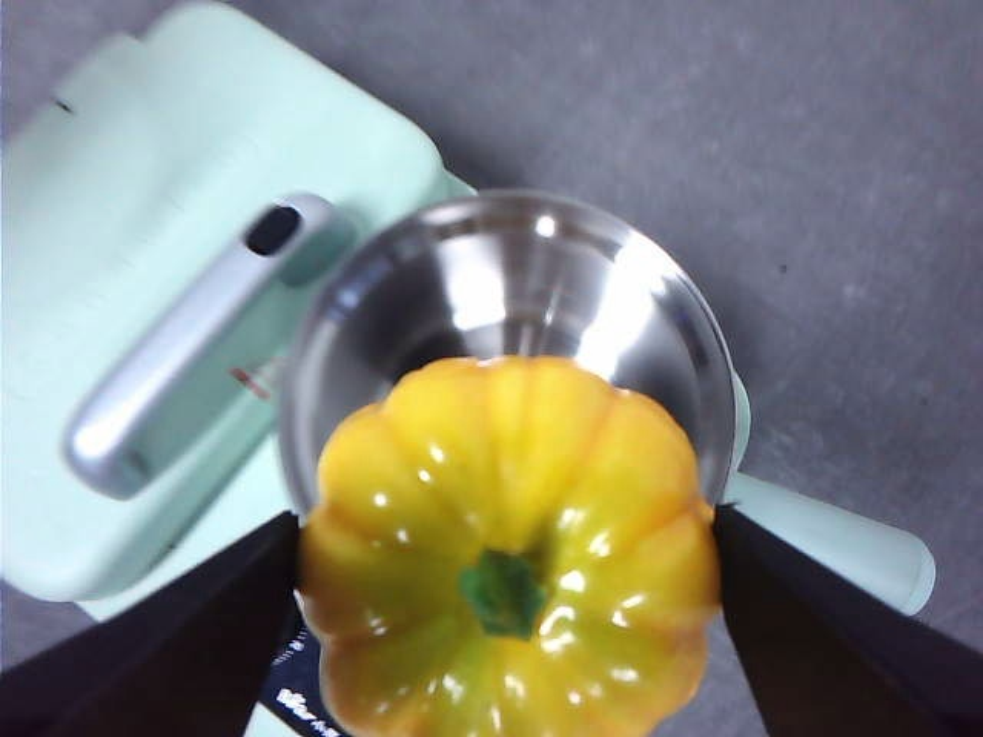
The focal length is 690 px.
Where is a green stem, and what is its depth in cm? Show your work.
Pixel: (499, 587)
Endpoints: (480, 554), (531, 635)
Size in the image = √((531 − 480)² + (635 − 554)²) = 96 px
Real size ≈ 1.3 cm
Distance from the camera = focal length × real size ÷ size in the image = 690 × 1.3 ÷ 96 = 9.3 cm
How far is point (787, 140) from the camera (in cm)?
41.7
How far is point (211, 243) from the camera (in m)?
0.300
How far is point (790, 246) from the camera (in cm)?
40.0
